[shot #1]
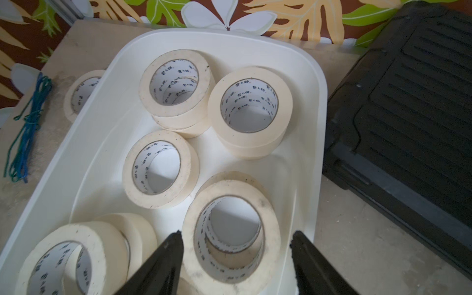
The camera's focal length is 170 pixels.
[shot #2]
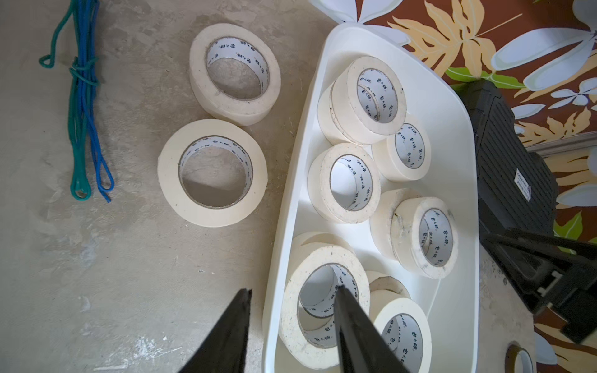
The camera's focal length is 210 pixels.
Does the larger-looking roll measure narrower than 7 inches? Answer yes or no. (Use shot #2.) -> Yes
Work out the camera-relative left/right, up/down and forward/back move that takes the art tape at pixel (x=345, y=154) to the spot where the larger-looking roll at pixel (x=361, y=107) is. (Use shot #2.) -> Right 0.7 inches, up 2.3 inches and back 0.9 inches
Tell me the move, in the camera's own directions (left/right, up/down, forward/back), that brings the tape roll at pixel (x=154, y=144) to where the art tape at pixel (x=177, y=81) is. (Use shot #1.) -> Right 1.1 inches, up 4.3 inches and forward 1.1 inches
